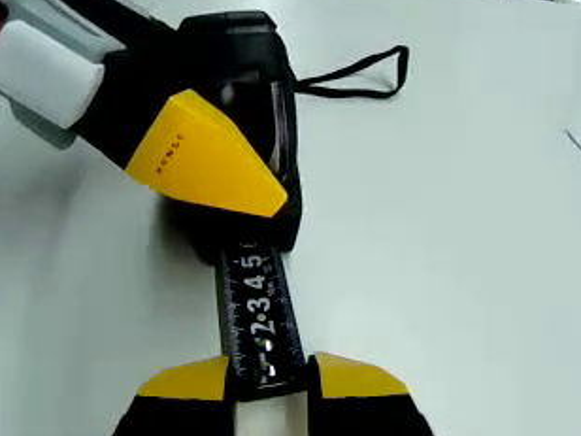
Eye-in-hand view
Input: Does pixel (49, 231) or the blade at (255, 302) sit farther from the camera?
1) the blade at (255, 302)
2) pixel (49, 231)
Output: 2
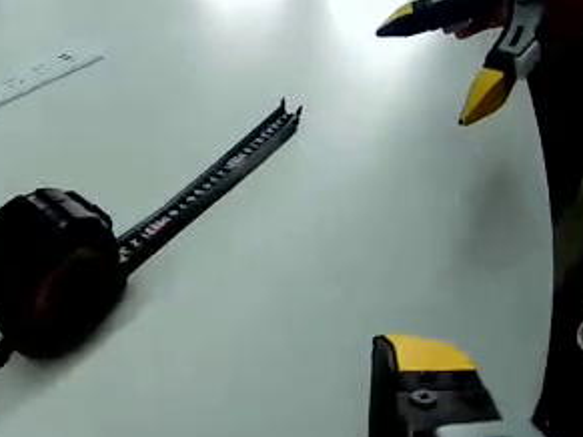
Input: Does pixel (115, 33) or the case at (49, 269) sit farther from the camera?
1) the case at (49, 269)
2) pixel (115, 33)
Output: 2
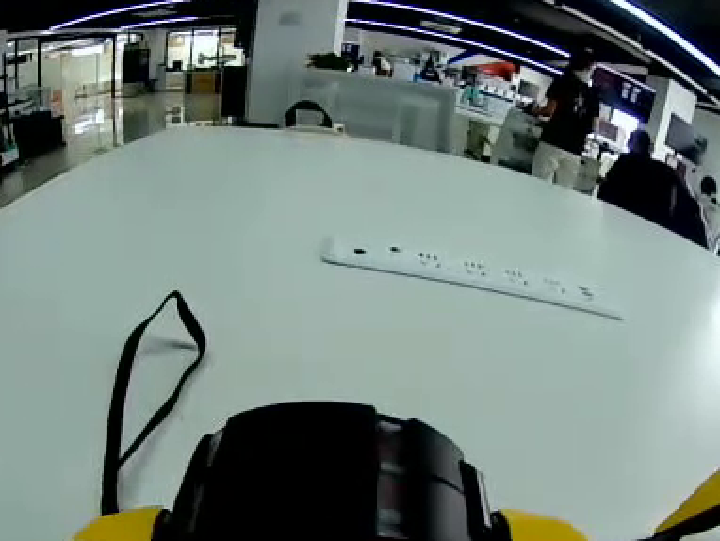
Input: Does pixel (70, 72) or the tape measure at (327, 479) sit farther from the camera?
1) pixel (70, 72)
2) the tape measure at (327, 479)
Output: 1
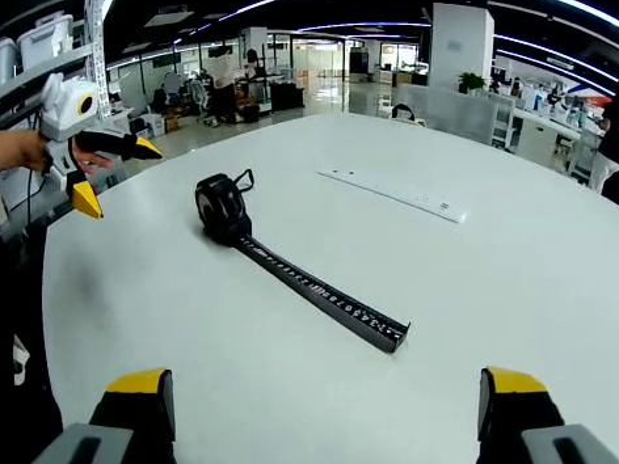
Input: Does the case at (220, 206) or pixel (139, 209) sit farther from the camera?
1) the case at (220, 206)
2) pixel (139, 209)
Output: 2
